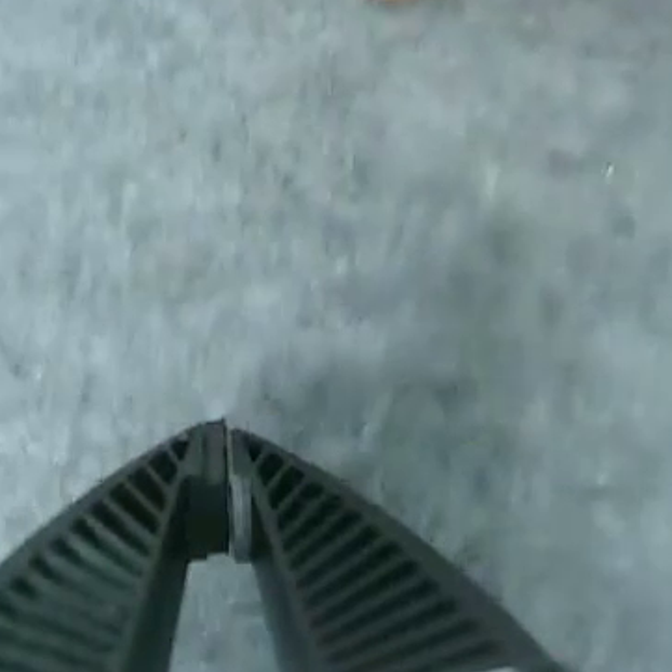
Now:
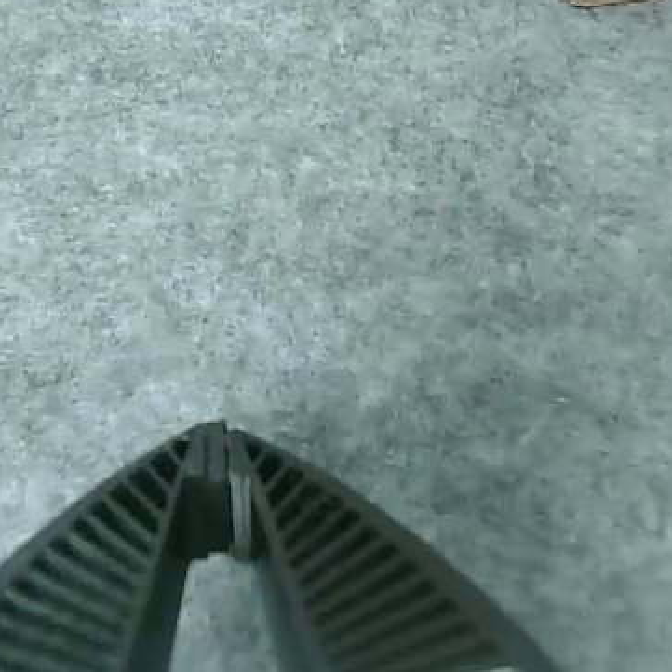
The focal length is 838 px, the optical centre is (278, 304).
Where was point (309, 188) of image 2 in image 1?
[137, 212]
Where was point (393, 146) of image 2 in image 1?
[216, 159]
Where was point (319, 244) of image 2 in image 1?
[152, 266]
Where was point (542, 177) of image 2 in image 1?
[362, 172]
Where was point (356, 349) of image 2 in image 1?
[199, 363]
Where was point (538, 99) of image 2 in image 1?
[352, 98]
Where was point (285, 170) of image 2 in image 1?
[111, 197]
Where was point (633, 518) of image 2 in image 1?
[480, 485]
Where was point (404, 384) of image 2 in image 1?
[249, 390]
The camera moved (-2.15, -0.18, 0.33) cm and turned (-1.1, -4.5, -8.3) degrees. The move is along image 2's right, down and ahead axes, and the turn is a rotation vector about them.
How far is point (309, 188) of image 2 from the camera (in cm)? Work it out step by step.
Same point in image 1: (137, 212)
Lens distortion: small
Corrected for the turn = (137, 212) rotated by (1.1, 4.5, 8.3) degrees = (219, 182)
Parallax in x = 219 - 309 = -90 px
Pixels from centre = 219 - 278 = -59 px
Depth = (focal length * move right - pixels from centre * move ahead) / parallax = (838 * (-2.15) - (-59) * 0.33) / (-90) = (-1801.7 - (-19.47)) / (-90) = -1782.23 / (-90) = 19.8 cm
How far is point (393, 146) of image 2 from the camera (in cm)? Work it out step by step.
Same point in image 1: (216, 159)
Lens distortion: small
Corrected for the turn = (216, 159) rotated by (1.1, 4.5, 8.3) degrees = (304, 140)
Parallax in x = 304 - 393 = -89 px
Pixels from centre = 304 - 278 = 26 px
Depth = (focal length * move right - pixels from centre * move ahead) / parallax = (838 * (-2.15) - 26 * 0.33) / (-89) = (-1801.7 - 8.58) / (-89) = -1810.28 / (-89) = 20.3 cm
